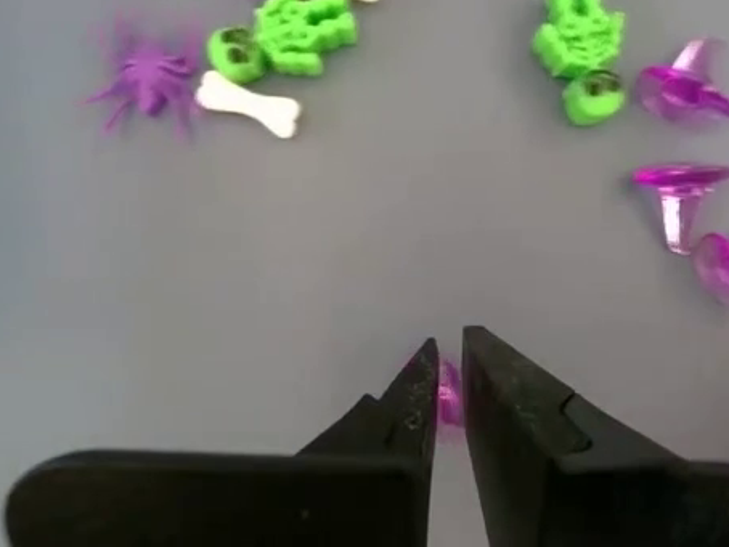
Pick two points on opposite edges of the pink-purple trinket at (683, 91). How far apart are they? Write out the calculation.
Real size: about 1.6 cm
Edge pixels: (677, 58), (690, 122)
Size in pixels = sqrt((690 - 677)^2 + (122 - 58)^2) = 65 px
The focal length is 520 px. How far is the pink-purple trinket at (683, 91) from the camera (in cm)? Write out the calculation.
Distance from the camera = focal length * real size / size in pixels = 520 * 1.6 / 65 = 12.8 cm
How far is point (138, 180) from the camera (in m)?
0.13
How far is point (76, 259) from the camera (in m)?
0.13
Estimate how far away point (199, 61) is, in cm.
13.0
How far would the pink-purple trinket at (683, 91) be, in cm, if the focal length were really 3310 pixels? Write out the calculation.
Distance from the camera = focal length * real size / size in pixels = 3310 * 1.6 / 65 = 81.5 cm
